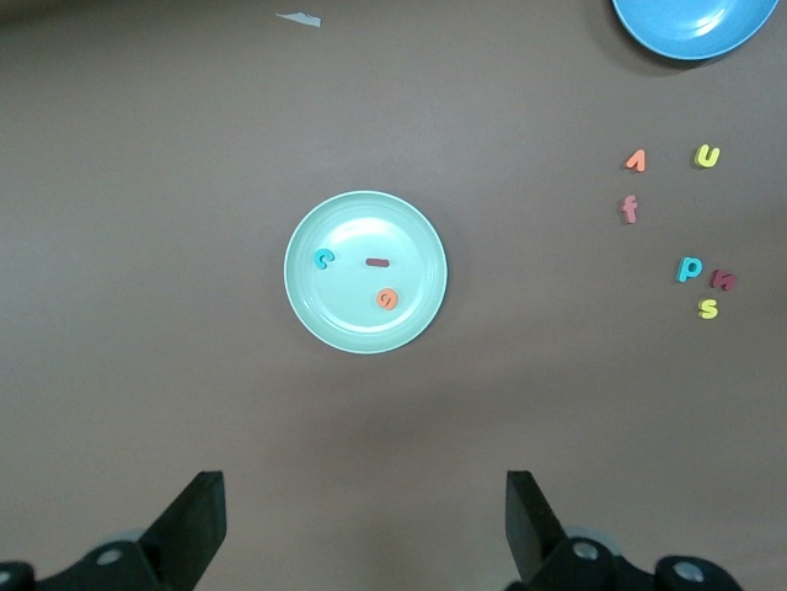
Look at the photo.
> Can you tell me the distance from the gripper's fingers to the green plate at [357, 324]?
440 millimeters
